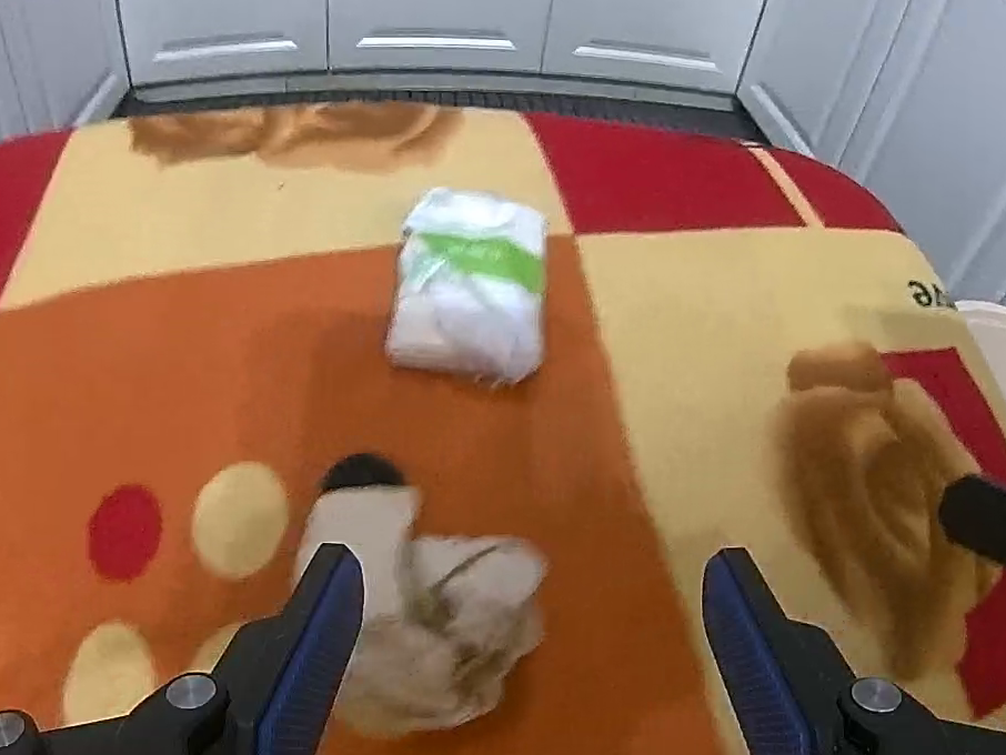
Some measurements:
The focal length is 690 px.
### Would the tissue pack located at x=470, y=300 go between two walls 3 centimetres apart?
no

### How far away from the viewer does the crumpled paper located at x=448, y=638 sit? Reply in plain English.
It's roughly 14.9 centimetres from the lens.

